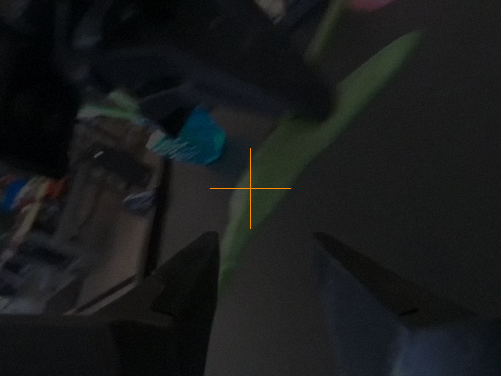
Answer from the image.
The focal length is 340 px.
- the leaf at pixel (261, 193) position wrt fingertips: 3 millimeters to the left, 17 millimeters up, 7 millimeters forward
